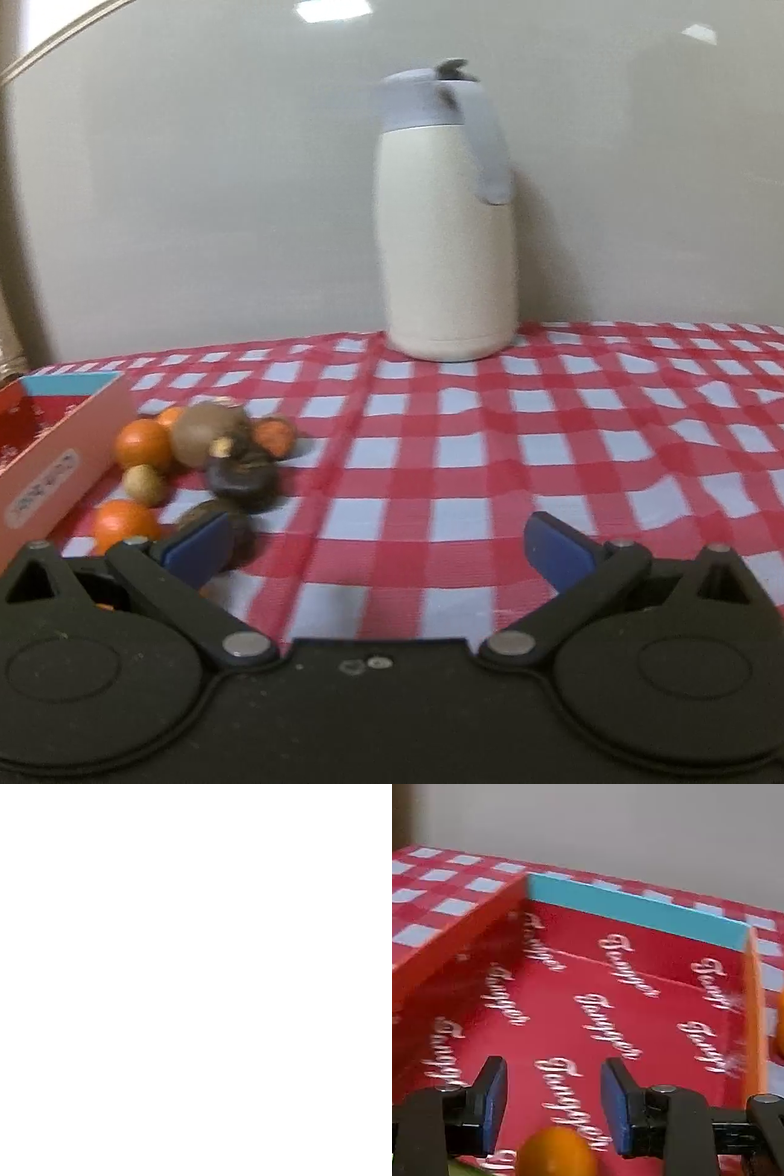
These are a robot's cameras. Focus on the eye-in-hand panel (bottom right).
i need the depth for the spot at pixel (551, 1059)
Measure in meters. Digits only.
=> 0.252
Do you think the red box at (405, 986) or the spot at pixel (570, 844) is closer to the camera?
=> red box at (405, 986)
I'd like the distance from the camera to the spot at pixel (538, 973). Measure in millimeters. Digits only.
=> 325
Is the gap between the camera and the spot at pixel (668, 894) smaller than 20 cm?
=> No.
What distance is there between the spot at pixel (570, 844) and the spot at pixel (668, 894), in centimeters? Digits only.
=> 15.0
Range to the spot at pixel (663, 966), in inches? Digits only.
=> 13.3
